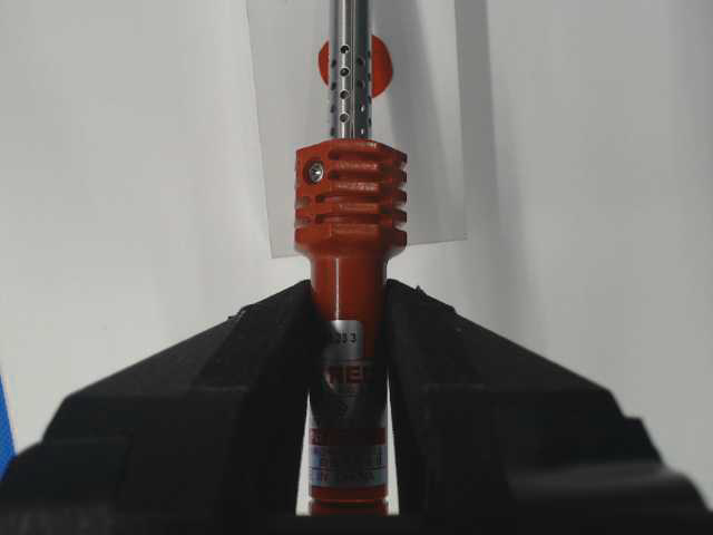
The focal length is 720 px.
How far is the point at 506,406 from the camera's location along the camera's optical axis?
3.03 inches

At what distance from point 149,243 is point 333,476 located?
0.340 feet

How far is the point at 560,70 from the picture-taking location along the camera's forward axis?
218 millimetres

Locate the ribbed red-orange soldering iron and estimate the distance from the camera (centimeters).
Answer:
[348,213], 14.6 centimeters

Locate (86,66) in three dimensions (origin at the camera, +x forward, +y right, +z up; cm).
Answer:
(20.7, -7.6, 6.1)

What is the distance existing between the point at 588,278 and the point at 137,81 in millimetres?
148

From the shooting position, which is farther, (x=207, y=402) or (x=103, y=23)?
(x=103, y=23)

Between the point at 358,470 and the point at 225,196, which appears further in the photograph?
the point at 225,196

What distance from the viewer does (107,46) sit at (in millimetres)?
207

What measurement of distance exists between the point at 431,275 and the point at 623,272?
0.06 meters

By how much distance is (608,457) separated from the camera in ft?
0.23

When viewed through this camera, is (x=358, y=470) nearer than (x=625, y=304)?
Yes

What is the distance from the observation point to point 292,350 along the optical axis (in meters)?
0.12

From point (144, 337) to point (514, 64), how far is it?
0.14 meters

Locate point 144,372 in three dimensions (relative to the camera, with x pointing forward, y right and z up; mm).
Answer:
(89, -26, -12)

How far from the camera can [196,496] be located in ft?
0.22

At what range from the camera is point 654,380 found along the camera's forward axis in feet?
0.76

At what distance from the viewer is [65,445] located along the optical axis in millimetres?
71
